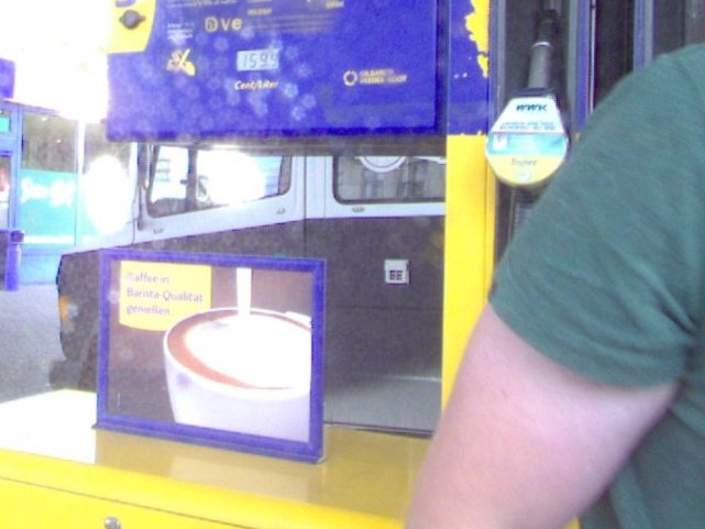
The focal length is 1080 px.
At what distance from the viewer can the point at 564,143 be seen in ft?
4.10

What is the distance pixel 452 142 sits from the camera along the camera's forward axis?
1275mm

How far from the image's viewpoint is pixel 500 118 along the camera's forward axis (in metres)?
1.26

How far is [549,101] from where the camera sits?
123cm

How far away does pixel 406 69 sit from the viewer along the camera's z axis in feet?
4.14

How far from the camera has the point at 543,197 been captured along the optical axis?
3.97 feet

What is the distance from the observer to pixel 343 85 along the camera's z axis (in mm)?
1271

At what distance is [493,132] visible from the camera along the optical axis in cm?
123

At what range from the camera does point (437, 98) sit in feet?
4.10
